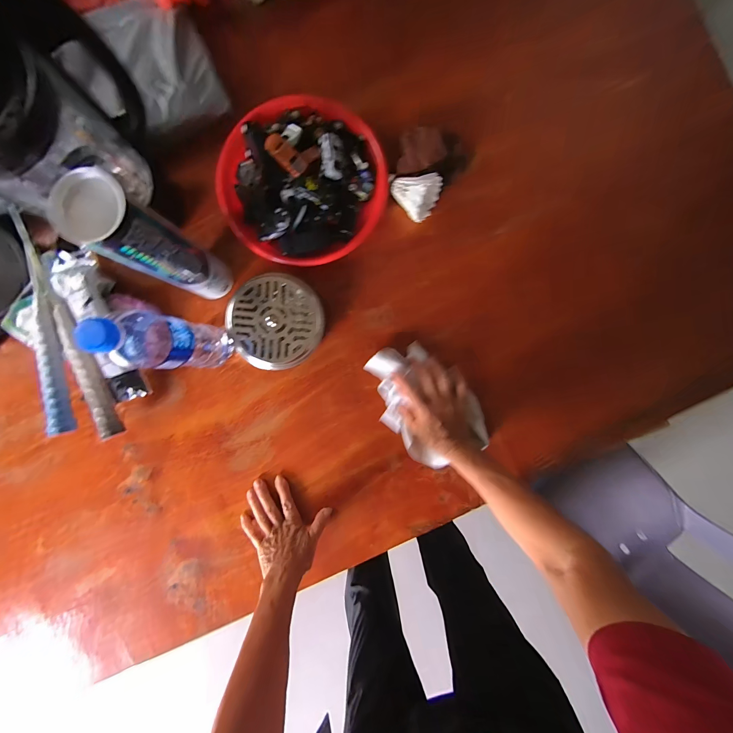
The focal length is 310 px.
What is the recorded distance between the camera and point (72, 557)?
50.0 centimetres

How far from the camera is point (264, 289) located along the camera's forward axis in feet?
1.523

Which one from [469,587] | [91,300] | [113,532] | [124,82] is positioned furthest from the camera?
[469,587]

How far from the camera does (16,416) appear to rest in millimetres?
500

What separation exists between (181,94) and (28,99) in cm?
25.0

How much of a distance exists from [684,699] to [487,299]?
0.496m

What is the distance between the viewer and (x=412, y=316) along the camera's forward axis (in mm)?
505

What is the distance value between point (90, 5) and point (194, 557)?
899mm

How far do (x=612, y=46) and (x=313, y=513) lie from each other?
87.0 centimetres

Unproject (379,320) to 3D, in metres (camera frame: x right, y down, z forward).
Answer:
(0.022, -0.076, 0.507)

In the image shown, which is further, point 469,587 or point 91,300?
point 469,587

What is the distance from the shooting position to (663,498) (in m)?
0.675

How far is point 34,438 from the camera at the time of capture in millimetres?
496

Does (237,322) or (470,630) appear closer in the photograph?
(237,322)

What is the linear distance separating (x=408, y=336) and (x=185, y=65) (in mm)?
520

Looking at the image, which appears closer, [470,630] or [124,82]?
[124,82]

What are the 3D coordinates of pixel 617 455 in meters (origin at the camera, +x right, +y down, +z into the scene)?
(0.568, 0.201, 0.700)

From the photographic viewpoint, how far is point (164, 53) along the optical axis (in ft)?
1.514

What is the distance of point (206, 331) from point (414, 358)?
1.039ft

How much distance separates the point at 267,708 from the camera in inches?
11.64

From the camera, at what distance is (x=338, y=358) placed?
51.1 centimetres

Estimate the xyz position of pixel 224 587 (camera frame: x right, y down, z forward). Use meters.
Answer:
(-0.233, 0.363, 0.509)

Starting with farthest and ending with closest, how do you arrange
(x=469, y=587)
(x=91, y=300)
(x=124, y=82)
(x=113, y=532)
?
(x=469, y=587) → (x=113, y=532) → (x=91, y=300) → (x=124, y=82)
